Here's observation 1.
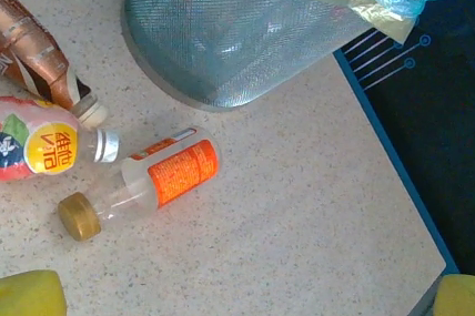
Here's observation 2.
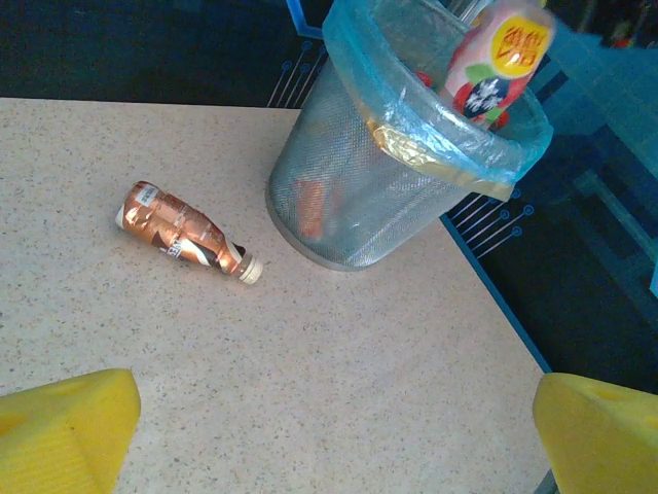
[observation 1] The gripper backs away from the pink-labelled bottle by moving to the right.
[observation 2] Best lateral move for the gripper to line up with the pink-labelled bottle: right.
